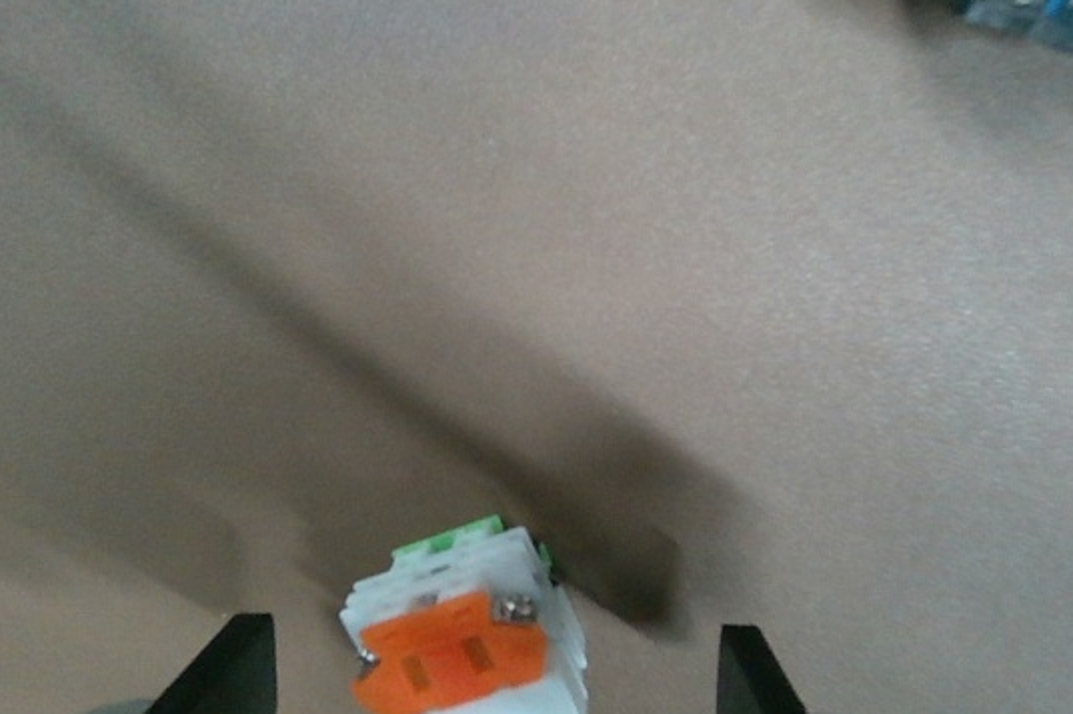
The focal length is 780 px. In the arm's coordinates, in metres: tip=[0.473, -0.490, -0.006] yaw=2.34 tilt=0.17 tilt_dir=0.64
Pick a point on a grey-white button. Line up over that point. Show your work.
Grey-white button: at (473, 659)
Going straight down, the gripper lands at: (498, 669)
Offset right in the picture ≈ -0.001 m
Offset up in the picture ≈ 0.022 m
Picture right, in the arm's axes = (cos(yaw), sin(yaw)) = (cos(2.34), sin(2.34)) = (-0.696, 0.718)
Picture up, in the arm's axes = (-sin(yaw), cos(yaw)) = (-0.718, -0.696)
Move = offset right * picture right + offset up * picture up = -0.001 * (-0.696, 0.718) + 0.022 * (-0.718, -0.696) = (-0.015, -0.016) m
Goal = tip + move = (0.473, -0.490) + (-0.015, -0.016) = (0.458, -0.506) m
Length of the move = sqrt((-0.015)^2 + (-0.016)^2) = 0.022 m
Lined up to begin with (within 0.02 m)? 0.022 >= 0.02, so no
